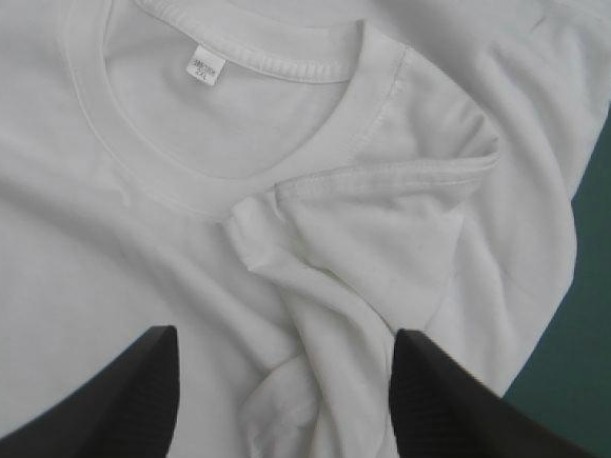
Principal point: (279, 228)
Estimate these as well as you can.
Taking the point where the gripper's fingers meet when closed as the origin, give the x, y, z location of the small label in cm along the camera axes, x forward, y right, z down.
Answer:
[14.8, -3.9, -11.6]
